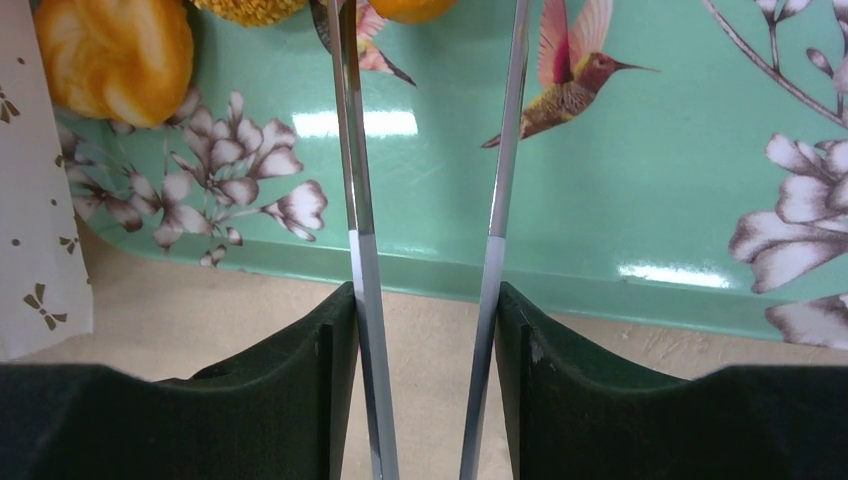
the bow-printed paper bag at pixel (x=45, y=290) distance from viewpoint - 159 millimeters
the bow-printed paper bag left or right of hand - left
